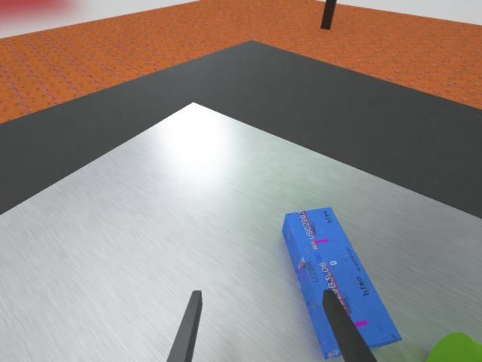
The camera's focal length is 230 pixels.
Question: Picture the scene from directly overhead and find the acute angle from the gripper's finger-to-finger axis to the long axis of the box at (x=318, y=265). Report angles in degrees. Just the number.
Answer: 80

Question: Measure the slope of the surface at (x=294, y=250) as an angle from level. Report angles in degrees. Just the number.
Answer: 90

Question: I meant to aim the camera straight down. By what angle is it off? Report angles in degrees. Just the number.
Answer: 43

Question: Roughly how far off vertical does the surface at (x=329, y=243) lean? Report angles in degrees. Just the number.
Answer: 90

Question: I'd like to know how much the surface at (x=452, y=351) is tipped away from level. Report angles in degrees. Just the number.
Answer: 90

